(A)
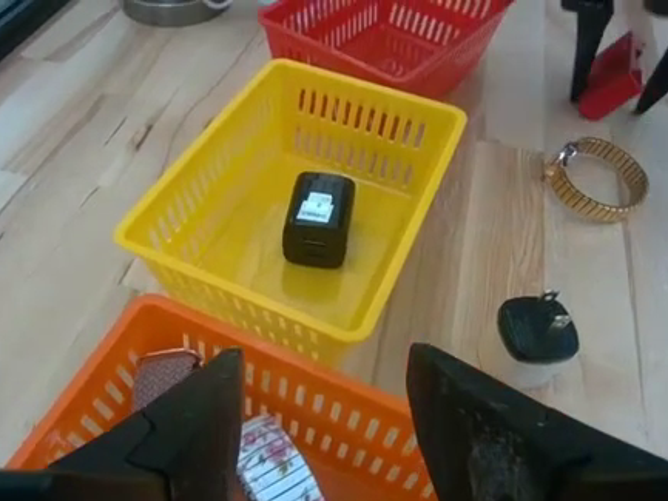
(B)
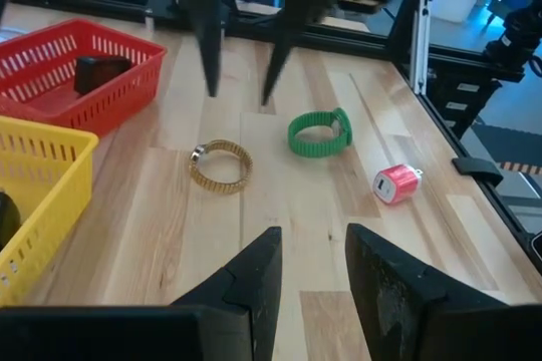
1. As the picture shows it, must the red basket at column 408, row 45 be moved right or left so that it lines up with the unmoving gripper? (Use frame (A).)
Left.
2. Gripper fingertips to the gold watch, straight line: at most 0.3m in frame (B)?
Yes.
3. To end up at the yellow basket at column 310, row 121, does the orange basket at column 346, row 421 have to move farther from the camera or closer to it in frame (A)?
Farther.
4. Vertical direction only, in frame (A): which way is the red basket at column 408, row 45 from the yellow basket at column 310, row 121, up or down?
Up.
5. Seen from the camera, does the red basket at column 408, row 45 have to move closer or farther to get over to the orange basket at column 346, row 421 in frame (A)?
Closer.
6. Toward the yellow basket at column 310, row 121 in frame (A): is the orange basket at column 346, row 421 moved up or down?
Up.
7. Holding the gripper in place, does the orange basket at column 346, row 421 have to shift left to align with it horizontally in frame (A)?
Yes.
